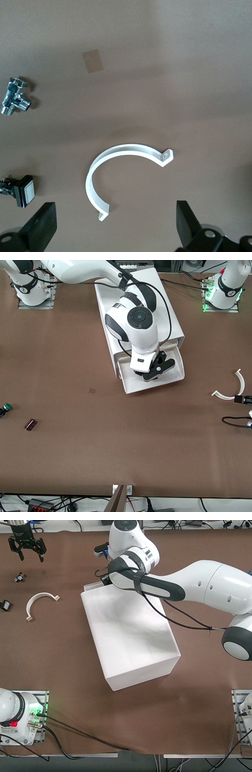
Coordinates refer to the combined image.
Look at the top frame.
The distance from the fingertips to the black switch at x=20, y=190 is 27.2 cm.
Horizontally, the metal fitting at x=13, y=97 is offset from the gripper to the left.
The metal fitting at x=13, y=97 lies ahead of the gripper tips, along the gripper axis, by 14.5 cm.
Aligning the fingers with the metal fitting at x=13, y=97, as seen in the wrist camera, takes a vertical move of 9.6 cm up.
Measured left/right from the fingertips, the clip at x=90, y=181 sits 6.4 cm left.
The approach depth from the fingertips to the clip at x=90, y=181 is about 20.4 cm.
